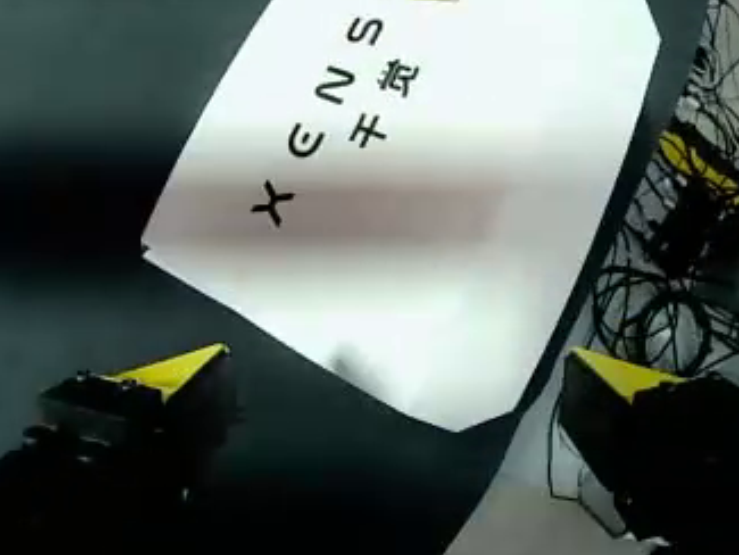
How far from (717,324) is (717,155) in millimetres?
458

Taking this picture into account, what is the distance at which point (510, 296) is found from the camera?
0.160 meters

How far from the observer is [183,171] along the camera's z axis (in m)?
0.209

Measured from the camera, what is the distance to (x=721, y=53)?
102.2 centimetres

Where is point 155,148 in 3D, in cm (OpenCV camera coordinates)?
(-11.7, -6.5, 23.6)

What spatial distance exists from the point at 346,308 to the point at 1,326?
0.236 metres

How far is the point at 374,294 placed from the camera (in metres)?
0.176

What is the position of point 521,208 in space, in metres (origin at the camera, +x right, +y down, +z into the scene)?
(0.052, -0.023, 0.158)

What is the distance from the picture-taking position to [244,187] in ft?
0.658

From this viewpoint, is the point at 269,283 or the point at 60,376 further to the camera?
the point at 60,376

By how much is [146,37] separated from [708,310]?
3.939 ft

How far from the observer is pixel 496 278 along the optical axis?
0.527 ft

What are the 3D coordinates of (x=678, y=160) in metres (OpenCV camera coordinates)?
(0.751, -0.254, 0.967)

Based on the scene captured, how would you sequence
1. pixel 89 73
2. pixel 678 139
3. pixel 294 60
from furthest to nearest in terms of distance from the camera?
pixel 678 139 > pixel 89 73 > pixel 294 60

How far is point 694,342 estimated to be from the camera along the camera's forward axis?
950mm

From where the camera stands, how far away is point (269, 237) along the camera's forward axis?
19.5cm

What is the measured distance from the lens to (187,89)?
0.234 metres

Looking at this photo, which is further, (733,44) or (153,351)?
(733,44)

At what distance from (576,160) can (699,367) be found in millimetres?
1096

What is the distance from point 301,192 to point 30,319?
19.9cm

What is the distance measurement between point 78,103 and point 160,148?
0.065m

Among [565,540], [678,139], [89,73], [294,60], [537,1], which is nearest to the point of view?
[537,1]

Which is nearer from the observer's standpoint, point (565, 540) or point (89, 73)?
point (89, 73)
